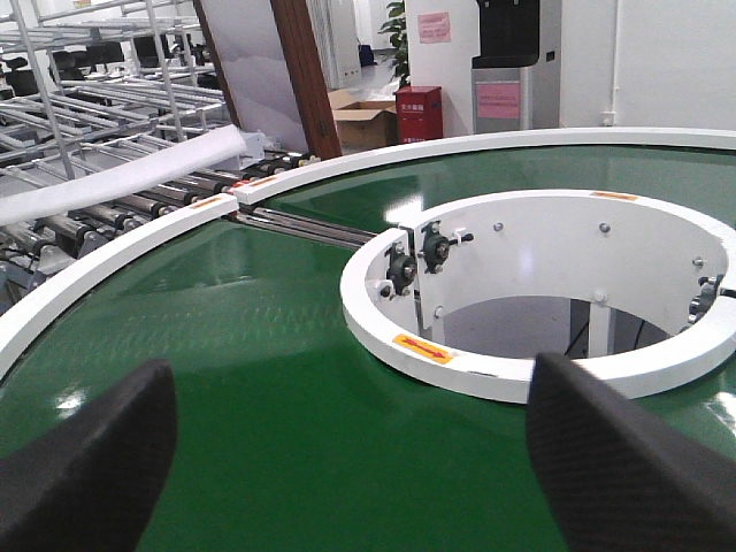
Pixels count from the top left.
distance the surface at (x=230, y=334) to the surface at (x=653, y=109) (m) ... 3.33
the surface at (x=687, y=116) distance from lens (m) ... 3.27
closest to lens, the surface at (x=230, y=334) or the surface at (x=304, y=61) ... surface at (x=230, y=334)
